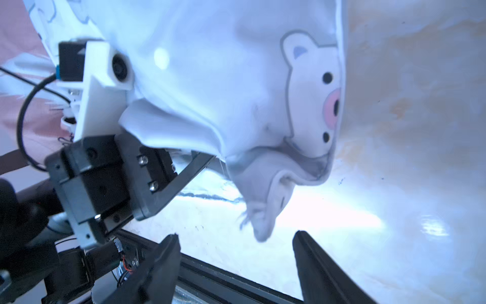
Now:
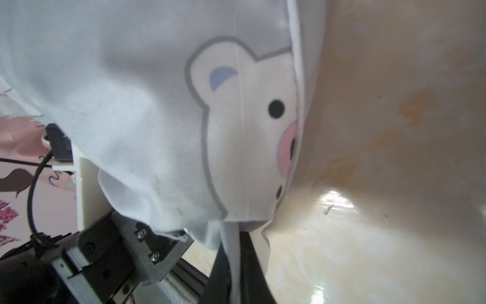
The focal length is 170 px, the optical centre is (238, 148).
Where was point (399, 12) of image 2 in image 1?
[391, 54]
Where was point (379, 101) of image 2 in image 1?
[378, 104]
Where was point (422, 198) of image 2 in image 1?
[403, 163]
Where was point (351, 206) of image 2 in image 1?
[358, 174]
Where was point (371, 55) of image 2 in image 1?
[375, 76]
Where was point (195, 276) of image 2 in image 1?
[201, 264]
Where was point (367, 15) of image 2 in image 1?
[373, 53]
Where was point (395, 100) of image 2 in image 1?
[388, 104]
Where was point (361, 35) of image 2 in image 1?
[369, 64]
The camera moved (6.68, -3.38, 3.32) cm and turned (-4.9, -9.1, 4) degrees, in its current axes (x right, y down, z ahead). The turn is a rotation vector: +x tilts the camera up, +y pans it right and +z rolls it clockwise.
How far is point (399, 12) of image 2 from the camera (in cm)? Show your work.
In image 1: (391, 54)
Lens distortion: small, but non-square pixels can throw off triangulation
Depth: about 8.1 cm
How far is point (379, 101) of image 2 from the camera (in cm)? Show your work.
In image 1: (378, 104)
Lens distortion: small
Without the rotation = (378, 104) rotated by (4.9, 9.1, -4) degrees = (432, 66)
Shift in x = 432 - 379 = 53 px
Pixels from centre = 432 - 238 = 194 px
Depth = (focal length * move right - pixels from centre * move ahead) / shift = (170 * 6.68 - 194 * 3.32) / 53 = (1135.6 - 644.08) / 53 = 491.52 / 53 = 9.3 cm
